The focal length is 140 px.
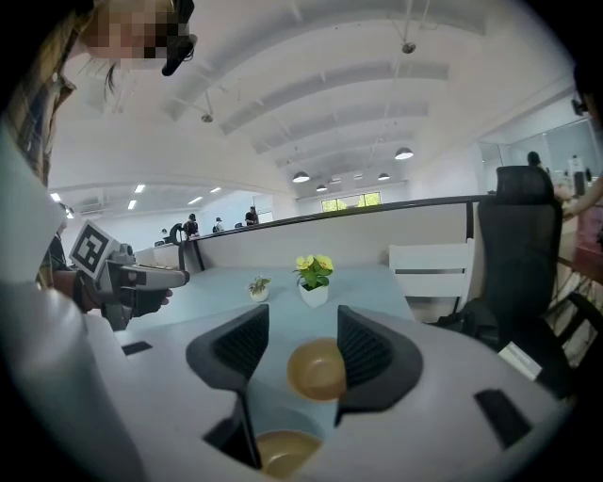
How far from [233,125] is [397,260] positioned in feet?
13.186

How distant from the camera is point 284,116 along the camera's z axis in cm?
282.2

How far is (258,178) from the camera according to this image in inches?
165.21

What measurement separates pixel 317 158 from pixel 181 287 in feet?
17.095

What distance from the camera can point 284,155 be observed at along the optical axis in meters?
4.356

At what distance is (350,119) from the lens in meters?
2.985

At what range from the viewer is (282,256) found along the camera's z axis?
781 mm

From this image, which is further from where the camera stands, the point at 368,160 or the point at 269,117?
the point at 368,160

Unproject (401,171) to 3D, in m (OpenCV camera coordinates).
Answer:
(3.681, -2.409, 4.425)

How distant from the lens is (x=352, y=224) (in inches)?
24.76

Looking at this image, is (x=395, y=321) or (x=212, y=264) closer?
(x=395, y=321)

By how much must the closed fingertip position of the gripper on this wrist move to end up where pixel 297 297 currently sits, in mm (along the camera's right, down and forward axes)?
(-14, 158, 354)

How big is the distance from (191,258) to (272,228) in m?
0.885

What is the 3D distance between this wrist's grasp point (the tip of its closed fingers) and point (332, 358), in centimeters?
19.6

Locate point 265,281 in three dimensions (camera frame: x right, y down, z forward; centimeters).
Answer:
(-13.1, 15.8, 46.7)

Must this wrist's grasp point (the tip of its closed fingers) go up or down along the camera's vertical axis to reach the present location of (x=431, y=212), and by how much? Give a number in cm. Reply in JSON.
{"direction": "up", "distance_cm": 15.9}

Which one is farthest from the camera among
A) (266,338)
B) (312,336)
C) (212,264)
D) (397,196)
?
(397,196)

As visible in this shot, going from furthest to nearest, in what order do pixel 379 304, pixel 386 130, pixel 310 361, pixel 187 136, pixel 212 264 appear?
pixel 386 130
pixel 187 136
pixel 212 264
pixel 379 304
pixel 310 361

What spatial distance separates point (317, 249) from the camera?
2.322 feet

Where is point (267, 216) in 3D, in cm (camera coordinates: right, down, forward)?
(-131.8, -69.7, 504.5)

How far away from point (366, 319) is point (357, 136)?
4.956m

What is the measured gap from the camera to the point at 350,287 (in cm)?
46.8

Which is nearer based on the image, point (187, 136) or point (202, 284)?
point (202, 284)

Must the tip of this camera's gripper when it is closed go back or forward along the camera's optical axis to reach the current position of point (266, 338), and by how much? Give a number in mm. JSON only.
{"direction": "back", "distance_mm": 21}

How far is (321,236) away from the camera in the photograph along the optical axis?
68.8 centimetres

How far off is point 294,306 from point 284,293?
9.9 cm

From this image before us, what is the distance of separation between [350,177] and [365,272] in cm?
546.0
